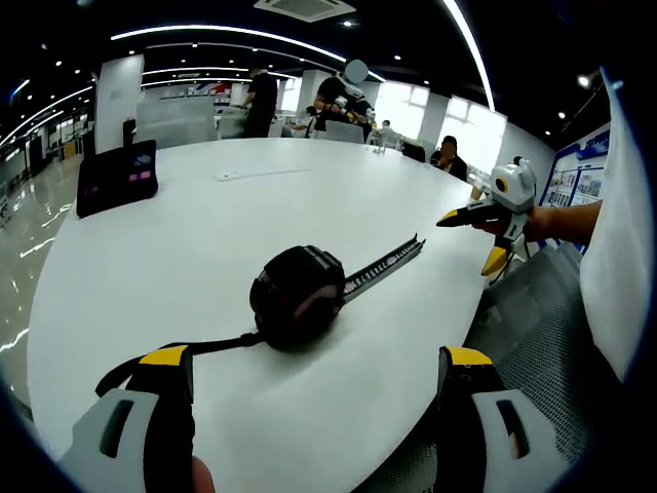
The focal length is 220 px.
Euclidean distance the case at (300, 294) to point (421, 252) (centimeters):
31.3
foreground pick, point (141, 248) vs the case at (300, 294):
case at (300, 294)
true distance point (141, 248) to point (428, 205) (centimeters):
76.0
point (428, 205) or point (417, 120) in front:
point (428, 205)
closer: point (354, 128) or point (421, 252):
point (421, 252)
